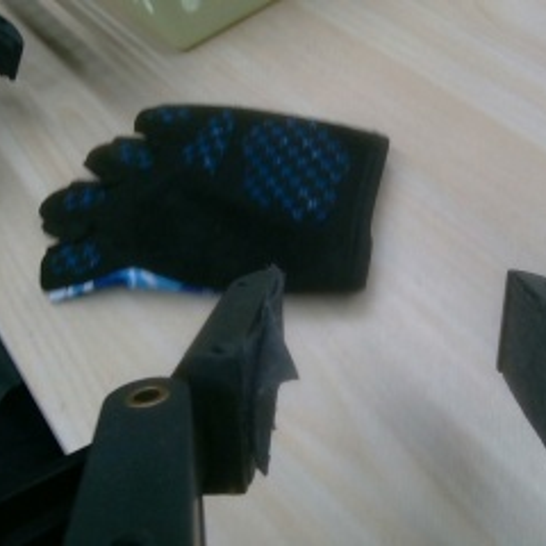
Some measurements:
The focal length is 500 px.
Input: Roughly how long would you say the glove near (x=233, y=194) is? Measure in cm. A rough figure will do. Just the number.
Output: 13
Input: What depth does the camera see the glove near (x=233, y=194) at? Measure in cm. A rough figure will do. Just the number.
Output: 17
